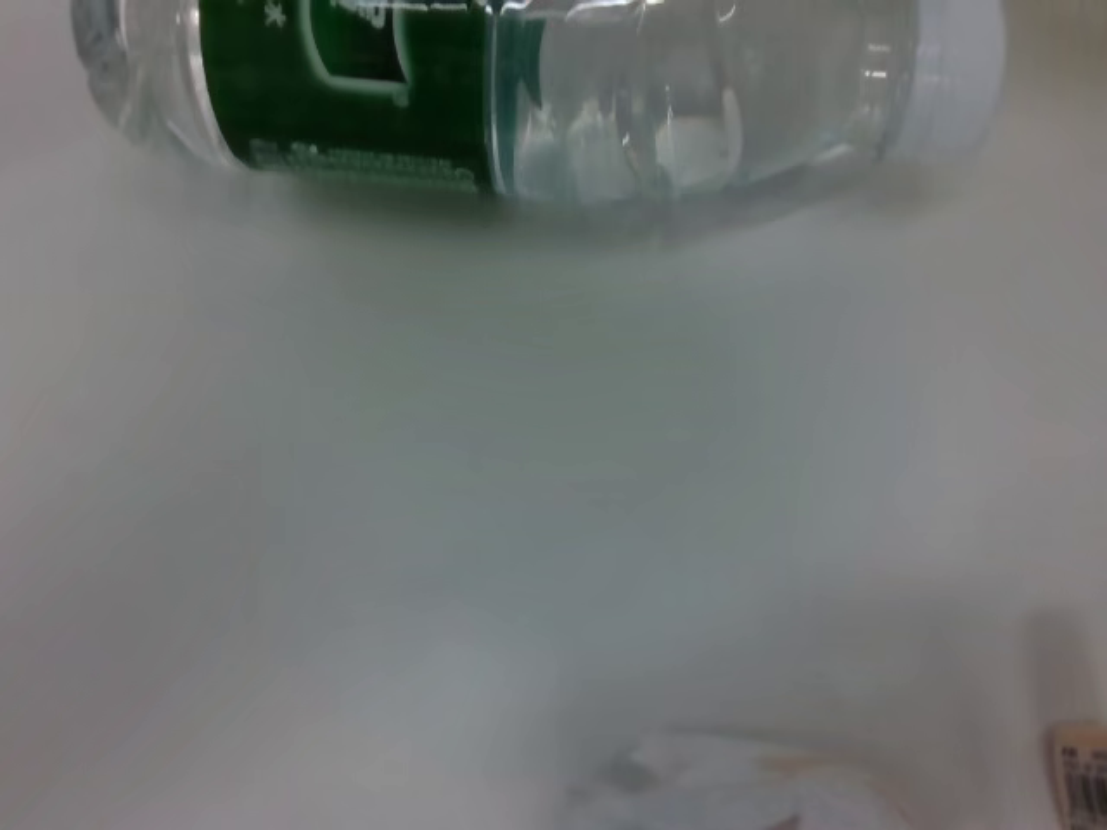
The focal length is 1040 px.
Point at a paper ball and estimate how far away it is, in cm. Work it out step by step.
Position in the image: (727, 787)
Edges: (585, 780), (876, 780)
Apparent size = 876 - 585 = 291 px
True size ≈ 5.6 cm
Depth = focal length · true size / apparent size = 1040 · 5.6 / 291 = 20.0 cm
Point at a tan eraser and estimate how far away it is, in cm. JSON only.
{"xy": [1081, 770], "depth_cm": 20.1}
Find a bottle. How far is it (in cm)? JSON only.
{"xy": [519, 87], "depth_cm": 19.2}
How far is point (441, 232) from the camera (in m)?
0.238
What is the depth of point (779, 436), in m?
0.222
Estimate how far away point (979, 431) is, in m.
0.221
